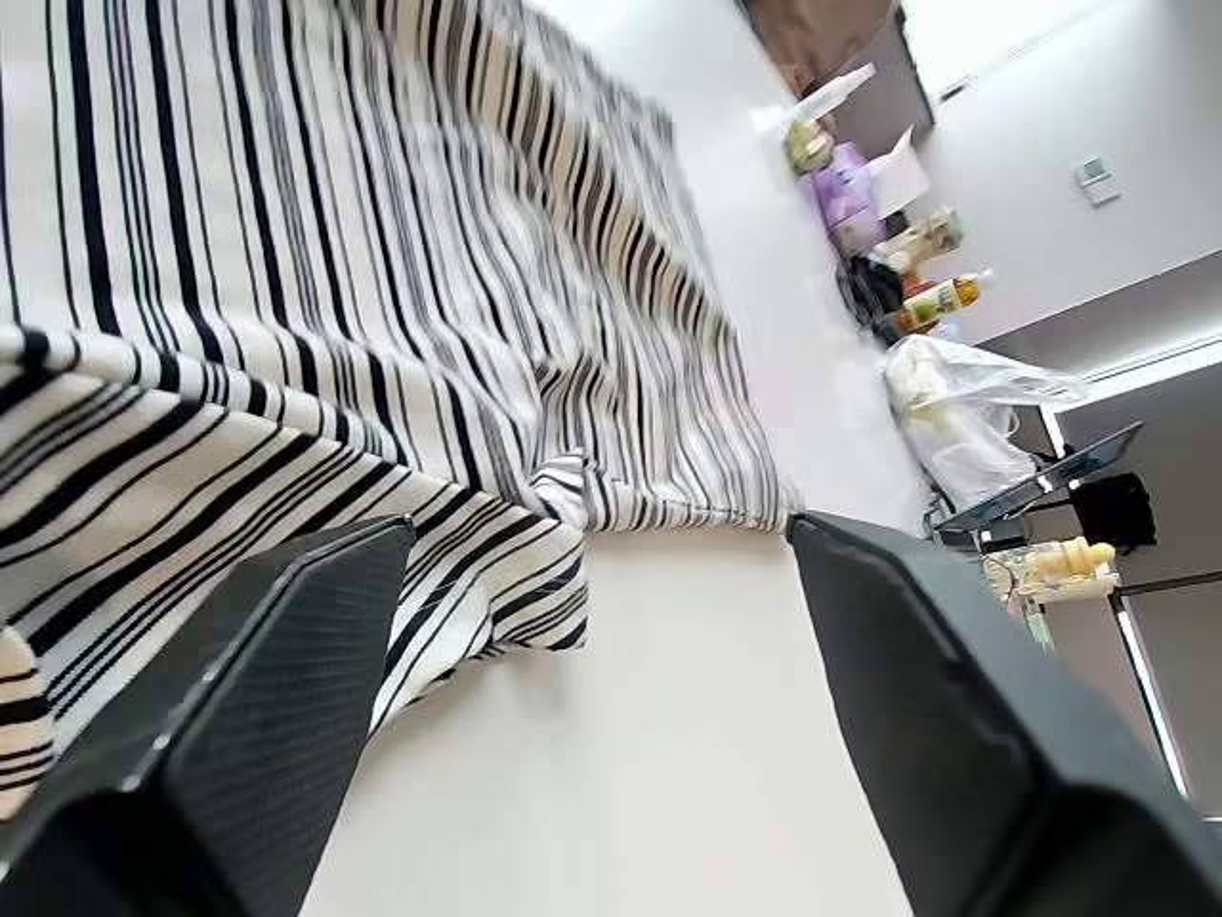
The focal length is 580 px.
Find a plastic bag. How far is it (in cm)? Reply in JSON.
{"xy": [957, 392], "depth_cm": 79.1}
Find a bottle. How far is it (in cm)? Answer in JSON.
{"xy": [957, 295], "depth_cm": 100.9}
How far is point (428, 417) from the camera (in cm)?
16.3
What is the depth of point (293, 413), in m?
0.13
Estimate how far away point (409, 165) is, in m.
0.20
